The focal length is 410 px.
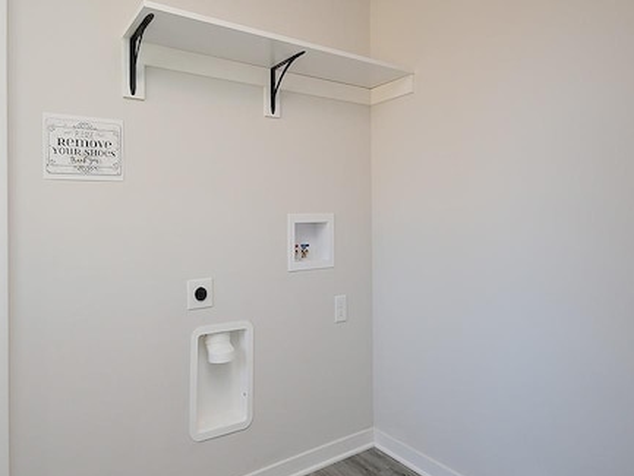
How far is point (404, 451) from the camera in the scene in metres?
2.24

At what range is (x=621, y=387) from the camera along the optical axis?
1.55 metres

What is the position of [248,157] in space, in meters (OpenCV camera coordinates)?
(-0.33, -0.37, 1.84)

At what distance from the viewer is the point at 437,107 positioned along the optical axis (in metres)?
2.01

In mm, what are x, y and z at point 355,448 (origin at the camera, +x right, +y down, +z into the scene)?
(184, 1133, 2306)

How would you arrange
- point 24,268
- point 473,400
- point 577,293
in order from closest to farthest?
point 24,268
point 577,293
point 473,400

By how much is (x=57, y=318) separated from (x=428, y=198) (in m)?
1.69

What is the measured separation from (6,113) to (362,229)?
1713mm

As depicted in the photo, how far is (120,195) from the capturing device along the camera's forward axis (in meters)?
1.48

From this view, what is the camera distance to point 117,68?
145 centimetres

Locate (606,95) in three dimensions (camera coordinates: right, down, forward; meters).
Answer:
(0.97, -0.49, 1.53)

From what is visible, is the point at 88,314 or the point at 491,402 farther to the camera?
the point at 491,402

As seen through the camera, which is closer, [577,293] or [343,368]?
[577,293]

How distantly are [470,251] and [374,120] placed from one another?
2.90ft

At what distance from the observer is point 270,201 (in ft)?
6.30

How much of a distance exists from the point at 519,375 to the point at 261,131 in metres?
1.50

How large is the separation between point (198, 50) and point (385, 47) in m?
1.08

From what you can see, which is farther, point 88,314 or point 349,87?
point 349,87

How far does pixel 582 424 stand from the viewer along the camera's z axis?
1642 millimetres

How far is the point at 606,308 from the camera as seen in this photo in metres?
1.57

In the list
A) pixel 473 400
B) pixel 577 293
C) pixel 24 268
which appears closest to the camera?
pixel 24 268

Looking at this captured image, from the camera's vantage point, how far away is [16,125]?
126 centimetres

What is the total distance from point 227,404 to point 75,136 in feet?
4.33
